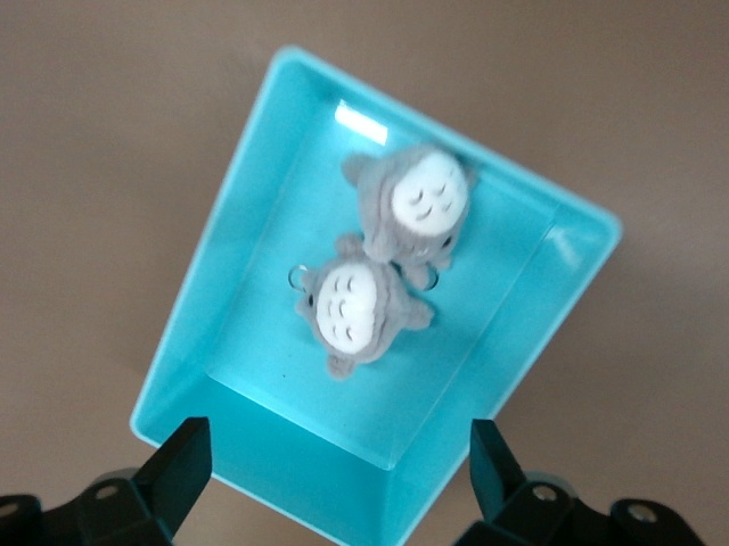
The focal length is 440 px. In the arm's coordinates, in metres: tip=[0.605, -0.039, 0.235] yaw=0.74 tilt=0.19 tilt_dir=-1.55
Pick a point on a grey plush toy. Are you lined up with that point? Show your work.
Grey plush toy: pixel (355, 306)
Where the gripper would land: (384, 303)
Gap right in the image ≈ -0.021 m
Gap up in the image ≈ 0.000 m
Image right, in the arm's axes = (cos(yaw), sin(yaw)) = (cos(0.74), sin(0.74)) = (0.738, 0.674)
Image up, in the arm's axes = (-sin(yaw), cos(yaw)) = (-0.674, 0.738)
Move = gap right * image right + gap up * image up = -0.021 * (0.738, 0.674) + 0.000 * (-0.674, 0.738) = (-0.015, -0.014) m
New position = tip + move = (0.605, -0.039) + (-0.015, -0.014) = (0.590, -0.053) m
Length of the move = sqrt((-0.015)^2 + (-0.014)^2) = 0.021 m
Lined up (within 0.02 m)? 0.021 >= 0.02, so no
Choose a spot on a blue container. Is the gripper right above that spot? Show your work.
Blue container: pixel (355, 455)
Where the gripper would land: (384, 303)
Gap right in the image ≈ -0.037 m
Gap up in the image ≈ -0.180 m
Image right, in the arm's axes = (cos(yaw), sin(yaw)) = (cos(0.74), sin(0.74)) = (0.738, 0.674)
Image up, in the arm's axes = (-sin(yaw), cos(yaw)) = (-0.674, 0.738)
Move = gap right * image right + gap up * image up = -0.037 * (0.738, 0.674) + (-0.180) * (-0.674, 0.738) = (0.094, -0.158) m
New position = tip + move = (0.605, -0.039) + (0.094, -0.158) = (0.699, -0.197) m
Length of the move = sqrt(0.094^2 + (-0.158)^2) = 0.184 m
Lined up (within 0.02 m)? 0.184 >= 0.02, so no
